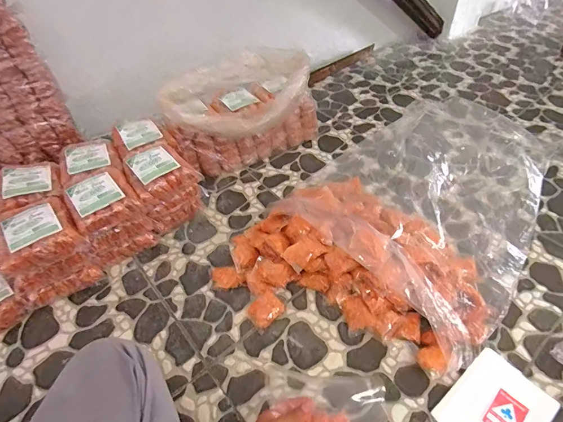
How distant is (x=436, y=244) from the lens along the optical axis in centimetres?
80.0

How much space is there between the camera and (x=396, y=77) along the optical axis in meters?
1.46

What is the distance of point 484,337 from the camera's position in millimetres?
654

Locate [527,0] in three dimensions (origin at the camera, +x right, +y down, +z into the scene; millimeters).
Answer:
(1262, -1079, 1785)

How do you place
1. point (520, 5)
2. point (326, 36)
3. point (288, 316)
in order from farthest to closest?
point (520, 5)
point (326, 36)
point (288, 316)

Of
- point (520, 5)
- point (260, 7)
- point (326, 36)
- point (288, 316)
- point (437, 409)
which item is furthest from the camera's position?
point (520, 5)

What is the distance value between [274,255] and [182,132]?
0.40 m

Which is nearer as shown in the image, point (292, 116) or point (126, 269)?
point (126, 269)

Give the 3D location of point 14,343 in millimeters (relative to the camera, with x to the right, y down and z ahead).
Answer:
(-551, 273, 718)

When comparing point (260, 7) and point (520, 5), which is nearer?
point (260, 7)

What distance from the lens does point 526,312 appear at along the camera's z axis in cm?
73.4

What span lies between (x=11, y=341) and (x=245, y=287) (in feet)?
1.63

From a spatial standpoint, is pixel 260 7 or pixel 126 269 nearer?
pixel 126 269

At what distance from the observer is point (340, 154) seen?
3.621 feet

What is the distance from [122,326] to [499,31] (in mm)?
2023

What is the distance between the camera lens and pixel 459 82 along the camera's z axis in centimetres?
140.0

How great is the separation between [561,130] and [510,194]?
0.45 m

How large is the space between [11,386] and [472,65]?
5.996 ft

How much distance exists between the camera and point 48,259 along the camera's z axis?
0.68 metres

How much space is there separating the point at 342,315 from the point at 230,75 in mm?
725

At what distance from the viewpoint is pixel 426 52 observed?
1.58 metres

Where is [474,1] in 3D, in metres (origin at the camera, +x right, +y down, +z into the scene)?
(0.901, -0.979, 1.624)

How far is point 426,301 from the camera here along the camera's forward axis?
0.67 meters
